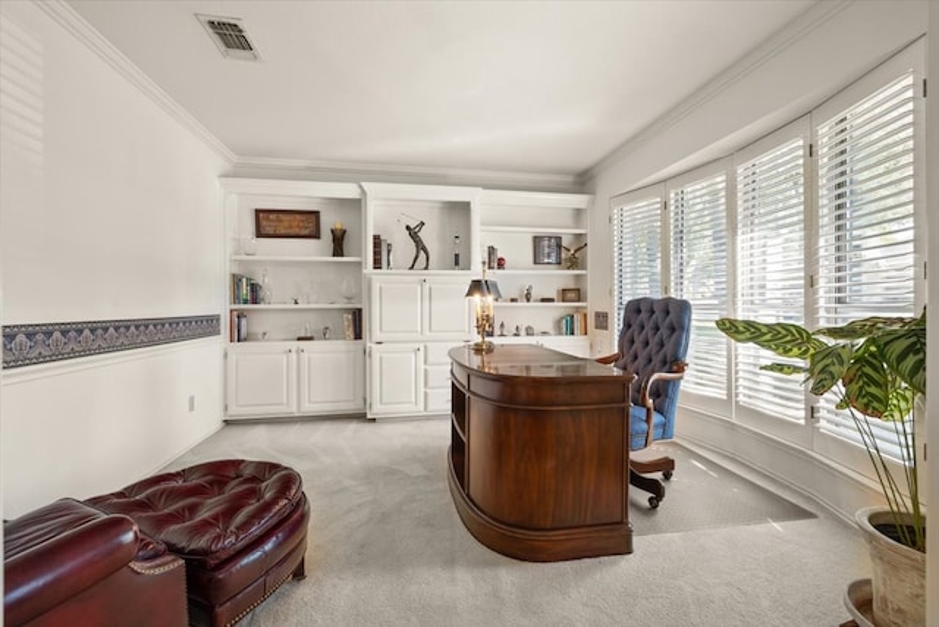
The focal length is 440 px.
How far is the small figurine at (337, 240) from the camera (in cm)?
445.7
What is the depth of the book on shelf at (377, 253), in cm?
443.0
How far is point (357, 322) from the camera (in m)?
4.49
